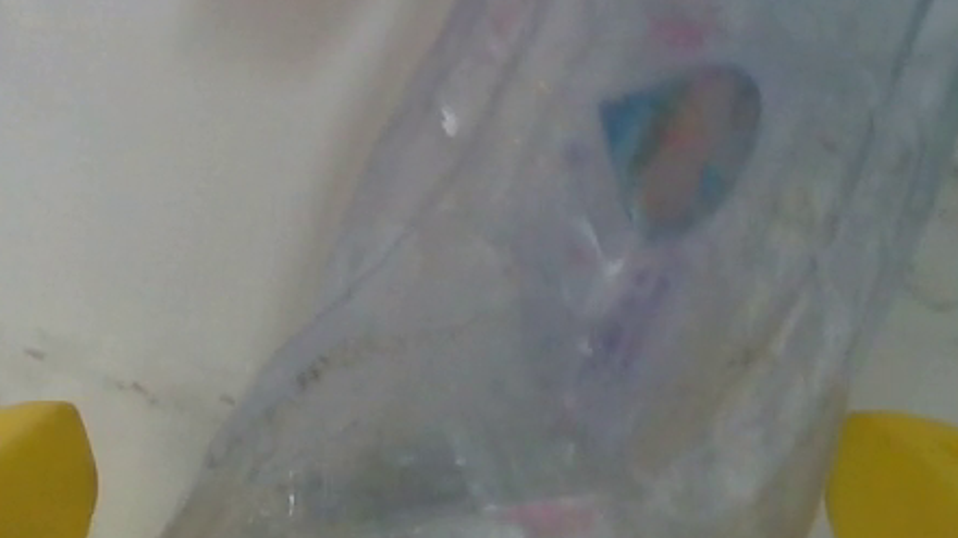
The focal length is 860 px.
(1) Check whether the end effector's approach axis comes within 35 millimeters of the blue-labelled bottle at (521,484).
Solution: Yes.
